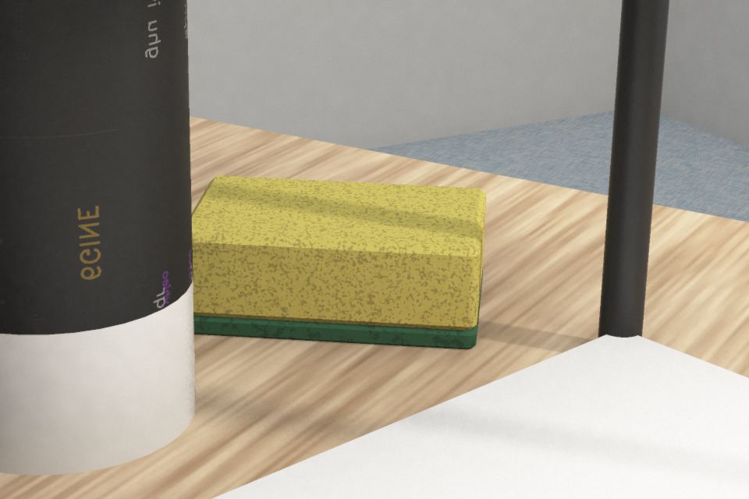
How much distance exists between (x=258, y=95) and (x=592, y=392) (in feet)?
10.02

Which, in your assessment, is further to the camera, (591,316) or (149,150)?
(591,316)

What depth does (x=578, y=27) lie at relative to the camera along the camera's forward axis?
3854mm

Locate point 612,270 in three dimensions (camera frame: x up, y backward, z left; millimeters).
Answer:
(-6, -502, -71)

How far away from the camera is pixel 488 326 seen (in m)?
0.53

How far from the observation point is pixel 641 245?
19.61 inches

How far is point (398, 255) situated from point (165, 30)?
0.12m

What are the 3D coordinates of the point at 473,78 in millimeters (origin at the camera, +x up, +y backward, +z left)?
(382, -3750, -220)

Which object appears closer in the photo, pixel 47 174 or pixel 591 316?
pixel 47 174

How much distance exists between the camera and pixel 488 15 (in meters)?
3.72

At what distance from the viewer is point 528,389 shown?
0.47 m

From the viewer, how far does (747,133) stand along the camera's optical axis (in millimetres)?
3722

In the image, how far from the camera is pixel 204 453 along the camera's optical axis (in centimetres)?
45.1

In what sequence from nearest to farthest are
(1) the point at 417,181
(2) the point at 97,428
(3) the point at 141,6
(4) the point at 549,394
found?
(3) the point at 141,6, (2) the point at 97,428, (4) the point at 549,394, (1) the point at 417,181

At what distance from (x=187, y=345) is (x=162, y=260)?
0.03 meters

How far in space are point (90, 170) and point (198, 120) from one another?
332 millimetres

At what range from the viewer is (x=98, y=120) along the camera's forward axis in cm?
40.9

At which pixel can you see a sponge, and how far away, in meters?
(339,261), 0.510 meters
